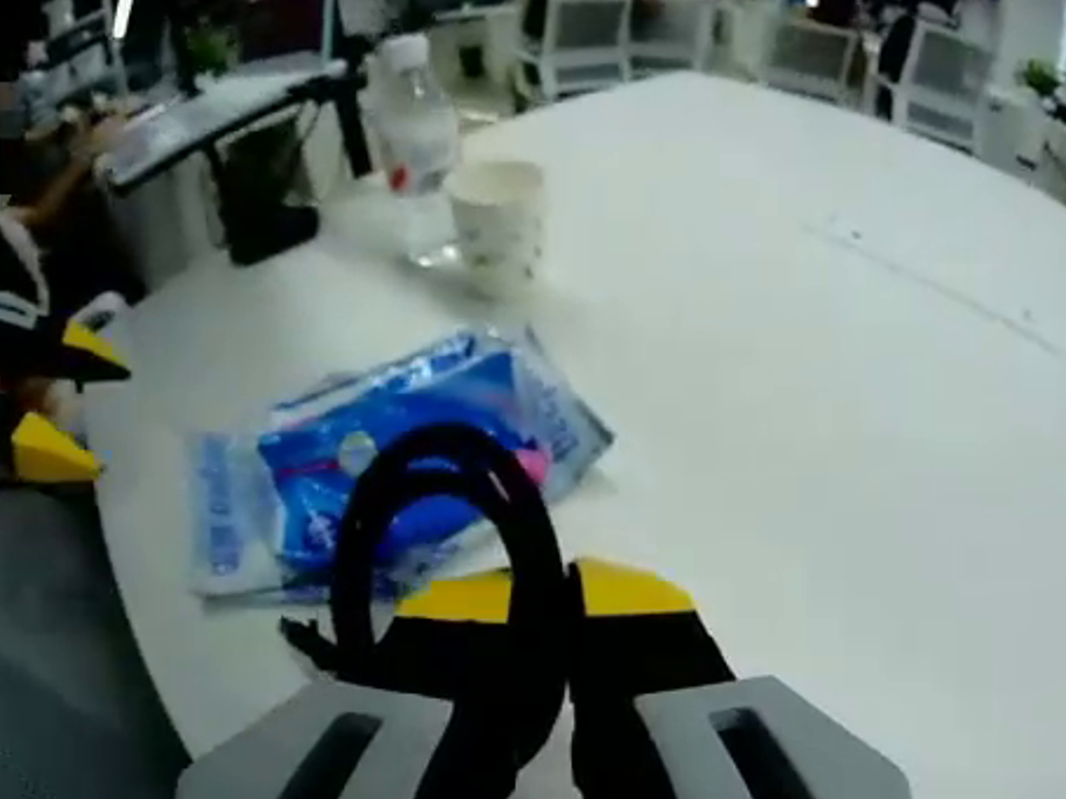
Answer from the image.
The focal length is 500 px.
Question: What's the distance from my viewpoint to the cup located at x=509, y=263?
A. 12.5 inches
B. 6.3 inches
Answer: A.

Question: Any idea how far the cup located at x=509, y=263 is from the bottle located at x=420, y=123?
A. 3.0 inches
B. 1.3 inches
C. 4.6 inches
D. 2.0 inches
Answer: C.

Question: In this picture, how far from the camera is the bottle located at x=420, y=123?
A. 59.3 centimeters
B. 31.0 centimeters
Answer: B.

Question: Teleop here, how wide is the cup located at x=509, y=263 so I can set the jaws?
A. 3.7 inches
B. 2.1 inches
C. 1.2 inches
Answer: B.

